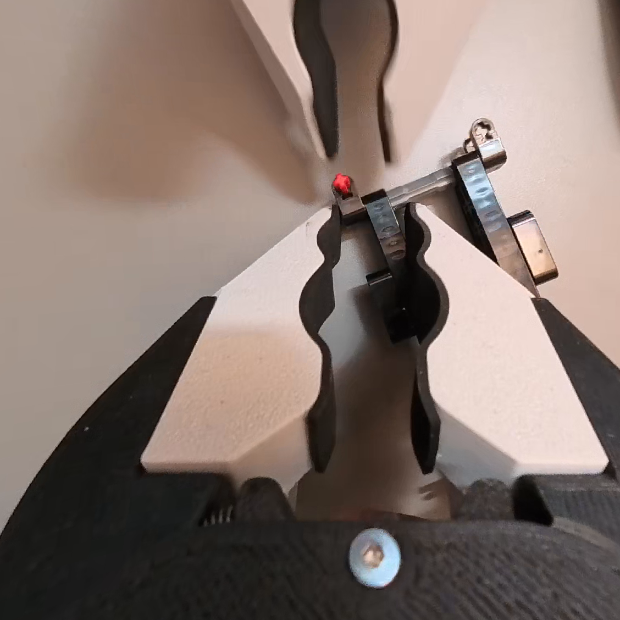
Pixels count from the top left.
### Give the depth of the small red pin at (342, 182) relative to the camera. In centimetres, please.
The camera is 13.1 cm from the small red pin at (342, 182).

### Give the depth of the lego assembly at (480, 207) relative to the camera. In centimetres, please.
The camera is 12.9 cm from the lego assembly at (480, 207).

### Give the depth of the white table at (17, 64) relative to the camera. In centimetres, please.
The camera is 16.4 cm from the white table at (17, 64).

### Give the depth of point (435, 436) relative to the camera. In centimetres, please.
The camera is 7.3 cm from point (435, 436).

### Give the depth of point (40, 281) relative to the camera. In centimetres, please.
The camera is 17.2 cm from point (40, 281).

